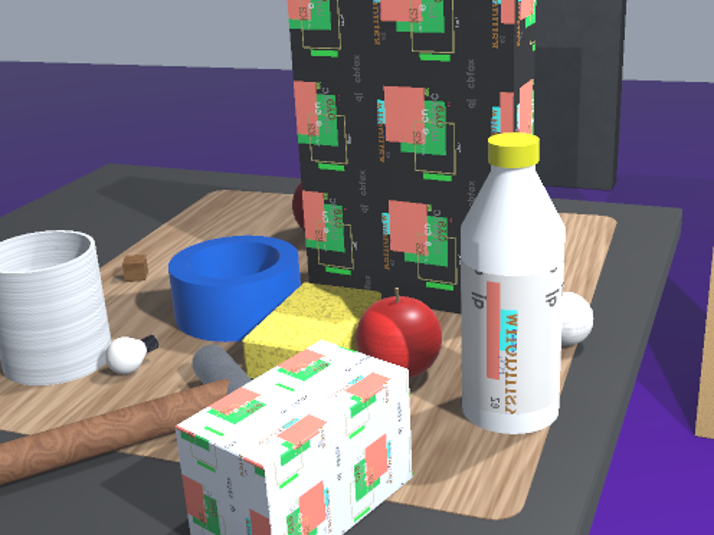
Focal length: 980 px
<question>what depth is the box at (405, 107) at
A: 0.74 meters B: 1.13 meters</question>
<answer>A: 0.74 meters</answer>
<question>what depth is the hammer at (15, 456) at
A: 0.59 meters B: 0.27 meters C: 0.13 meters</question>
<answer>A: 0.59 meters</answer>
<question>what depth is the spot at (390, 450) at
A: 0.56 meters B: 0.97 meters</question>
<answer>A: 0.56 meters</answer>
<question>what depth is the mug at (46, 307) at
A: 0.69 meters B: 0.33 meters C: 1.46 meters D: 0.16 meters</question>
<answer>A: 0.69 meters</answer>
